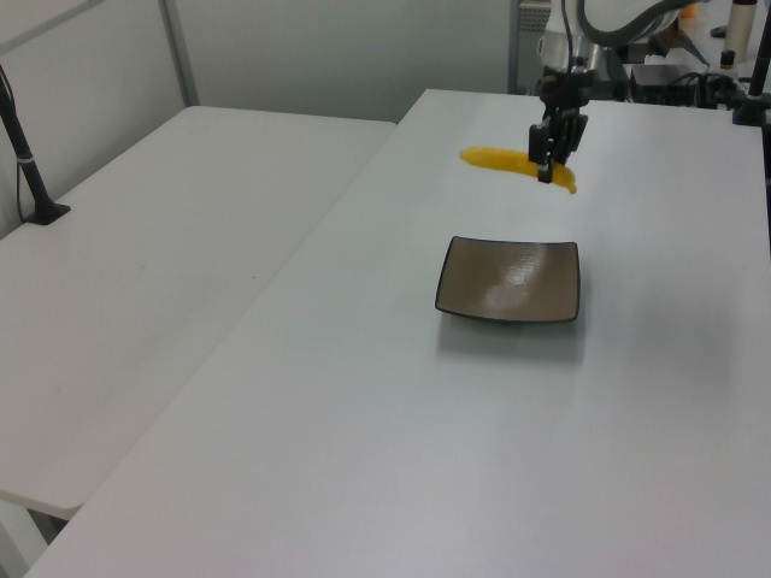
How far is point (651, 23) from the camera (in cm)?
91.7
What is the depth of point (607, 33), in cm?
93.0
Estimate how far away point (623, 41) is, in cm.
93.6
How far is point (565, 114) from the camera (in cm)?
112.4
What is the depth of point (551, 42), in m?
1.065
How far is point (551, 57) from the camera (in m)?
1.071
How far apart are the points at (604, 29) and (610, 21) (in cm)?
1.3
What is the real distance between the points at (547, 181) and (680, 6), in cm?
34.0
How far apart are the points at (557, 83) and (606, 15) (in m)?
0.174
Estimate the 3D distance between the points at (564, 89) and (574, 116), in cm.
7.3
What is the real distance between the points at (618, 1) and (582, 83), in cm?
18.3
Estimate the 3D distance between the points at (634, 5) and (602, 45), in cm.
6.6
